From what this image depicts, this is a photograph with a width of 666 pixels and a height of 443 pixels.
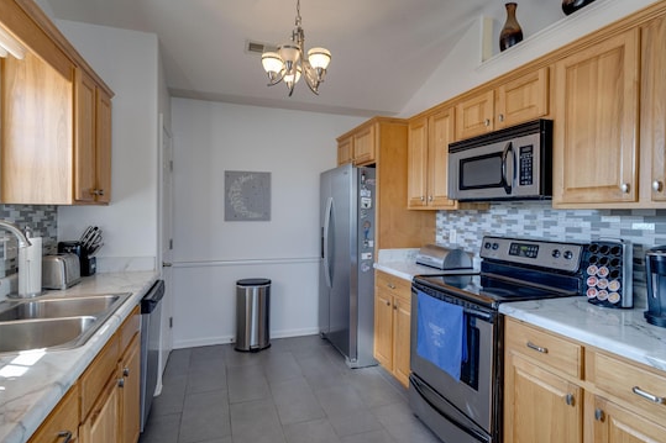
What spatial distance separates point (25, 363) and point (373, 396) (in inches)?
89.8

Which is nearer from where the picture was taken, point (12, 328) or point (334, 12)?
point (12, 328)

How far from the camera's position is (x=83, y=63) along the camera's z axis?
2069 millimetres

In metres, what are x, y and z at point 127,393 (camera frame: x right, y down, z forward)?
(-1.01, 0.85, 1.85)

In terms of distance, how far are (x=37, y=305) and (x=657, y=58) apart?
9.86ft

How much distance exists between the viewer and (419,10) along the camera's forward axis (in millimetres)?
2801

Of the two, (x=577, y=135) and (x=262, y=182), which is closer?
(x=577, y=135)

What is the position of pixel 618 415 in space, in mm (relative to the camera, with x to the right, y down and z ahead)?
(1021, 693, 1301)

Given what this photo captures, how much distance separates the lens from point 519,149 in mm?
2074

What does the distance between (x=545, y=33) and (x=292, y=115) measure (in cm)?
252

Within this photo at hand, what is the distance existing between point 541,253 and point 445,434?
122 centimetres

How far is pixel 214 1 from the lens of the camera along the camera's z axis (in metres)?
2.56

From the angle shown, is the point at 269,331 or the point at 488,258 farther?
the point at 269,331

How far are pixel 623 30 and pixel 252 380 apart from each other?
10.7 feet

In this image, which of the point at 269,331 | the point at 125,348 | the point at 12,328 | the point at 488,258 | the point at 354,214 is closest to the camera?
the point at 12,328

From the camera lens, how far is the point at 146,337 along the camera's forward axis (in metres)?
2.23

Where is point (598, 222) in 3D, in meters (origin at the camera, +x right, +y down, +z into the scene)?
(1.49, 0.01, 2.01)

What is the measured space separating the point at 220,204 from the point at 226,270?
712mm

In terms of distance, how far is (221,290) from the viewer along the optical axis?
392cm

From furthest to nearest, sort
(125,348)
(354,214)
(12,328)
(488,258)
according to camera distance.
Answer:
1. (354,214)
2. (488,258)
3. (125,348)
4. (12,328)

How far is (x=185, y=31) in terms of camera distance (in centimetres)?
280

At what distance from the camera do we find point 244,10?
2658mm

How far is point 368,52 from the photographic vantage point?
3248 millimetres
